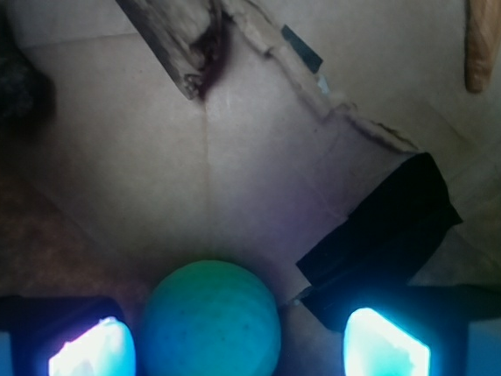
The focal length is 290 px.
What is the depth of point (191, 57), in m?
0.06
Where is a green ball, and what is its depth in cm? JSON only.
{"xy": [210, 339], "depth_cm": 6.9}
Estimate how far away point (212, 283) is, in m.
0.08
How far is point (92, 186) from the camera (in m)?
0.09
